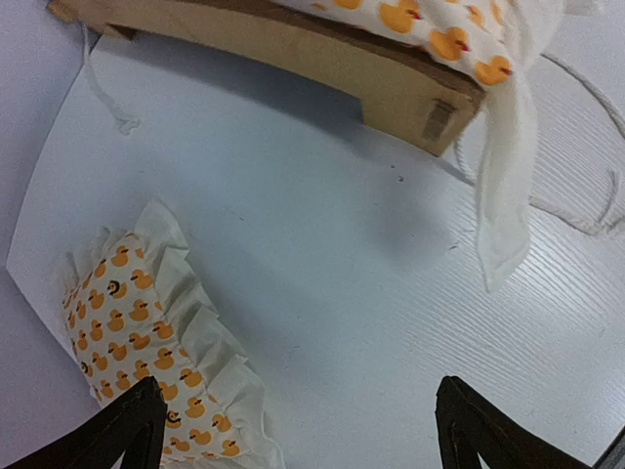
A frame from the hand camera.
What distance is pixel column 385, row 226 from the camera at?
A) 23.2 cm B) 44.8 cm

A

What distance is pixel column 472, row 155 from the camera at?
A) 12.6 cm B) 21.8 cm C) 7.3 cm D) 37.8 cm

B

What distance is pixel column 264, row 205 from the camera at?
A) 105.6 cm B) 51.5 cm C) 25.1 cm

C

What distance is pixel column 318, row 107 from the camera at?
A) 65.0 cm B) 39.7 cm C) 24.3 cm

C

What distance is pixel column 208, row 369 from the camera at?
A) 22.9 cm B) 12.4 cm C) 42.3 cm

A

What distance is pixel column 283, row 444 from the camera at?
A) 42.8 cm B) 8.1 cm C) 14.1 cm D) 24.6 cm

D

